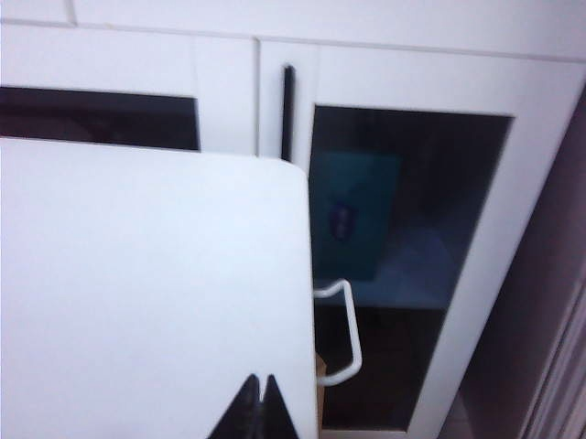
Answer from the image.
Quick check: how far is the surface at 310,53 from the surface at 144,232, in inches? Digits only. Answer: 11.3
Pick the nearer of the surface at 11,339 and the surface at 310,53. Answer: surface at 11,339
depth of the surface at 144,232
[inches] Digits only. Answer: 13.2
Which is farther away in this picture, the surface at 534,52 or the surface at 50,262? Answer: surface at 534,52
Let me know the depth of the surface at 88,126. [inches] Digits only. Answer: 20.7
